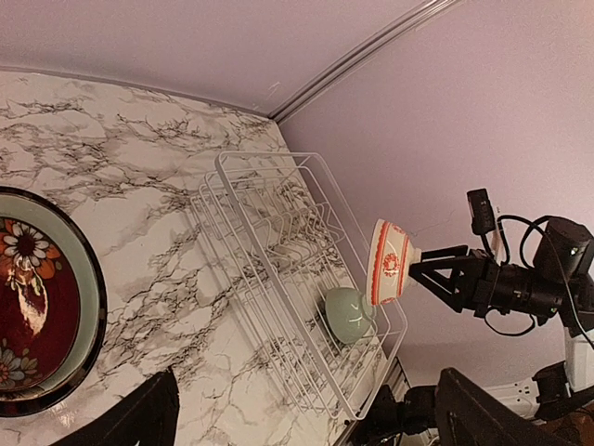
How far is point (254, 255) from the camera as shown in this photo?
1.726 feet

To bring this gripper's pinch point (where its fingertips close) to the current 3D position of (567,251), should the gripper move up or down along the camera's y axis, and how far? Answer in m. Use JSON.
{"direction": "up", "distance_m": 0.029}

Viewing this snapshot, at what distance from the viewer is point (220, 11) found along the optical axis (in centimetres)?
42.5

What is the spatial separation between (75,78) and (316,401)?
0.659 metres

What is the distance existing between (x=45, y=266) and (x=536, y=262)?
52.9 cm

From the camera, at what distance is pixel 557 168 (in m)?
0.509

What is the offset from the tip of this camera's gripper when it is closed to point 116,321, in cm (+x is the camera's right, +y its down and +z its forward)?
(-20.9, 4.9, 20.4)

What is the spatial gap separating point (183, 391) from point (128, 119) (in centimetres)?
40.5

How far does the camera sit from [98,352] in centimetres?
24.3

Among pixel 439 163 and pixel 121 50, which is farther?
pixel 439 163

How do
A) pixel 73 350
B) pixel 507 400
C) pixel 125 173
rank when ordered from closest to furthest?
pixel 73 350 < pixel 125 173 < pixel 507 400

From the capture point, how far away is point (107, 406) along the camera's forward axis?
24.2 cm

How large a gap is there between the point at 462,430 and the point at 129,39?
1.896 feet

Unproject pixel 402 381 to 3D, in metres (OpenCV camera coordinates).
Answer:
(0.256, 0.392, 0.717)

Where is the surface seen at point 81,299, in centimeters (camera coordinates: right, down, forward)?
(-21.4, 6.8, 24.6)

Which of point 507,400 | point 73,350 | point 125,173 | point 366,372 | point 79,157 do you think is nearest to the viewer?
point 73,350

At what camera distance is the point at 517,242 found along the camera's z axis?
1.881 feet

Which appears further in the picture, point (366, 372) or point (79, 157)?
point (366, 372)

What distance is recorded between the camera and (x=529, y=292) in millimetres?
300

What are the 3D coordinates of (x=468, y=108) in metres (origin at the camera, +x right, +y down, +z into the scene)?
(0.368, -0.269, 0.598)

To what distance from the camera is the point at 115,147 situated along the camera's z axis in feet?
1.272

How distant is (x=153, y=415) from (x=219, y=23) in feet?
1.855

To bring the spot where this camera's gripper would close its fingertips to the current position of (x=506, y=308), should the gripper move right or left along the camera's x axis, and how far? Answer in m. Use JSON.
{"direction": "right", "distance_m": 0.245}

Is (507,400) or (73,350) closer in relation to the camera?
(73,350)

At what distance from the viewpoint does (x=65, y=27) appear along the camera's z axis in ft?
0.957

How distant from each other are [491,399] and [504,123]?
2.246 feet

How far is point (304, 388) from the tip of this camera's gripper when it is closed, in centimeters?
42.9
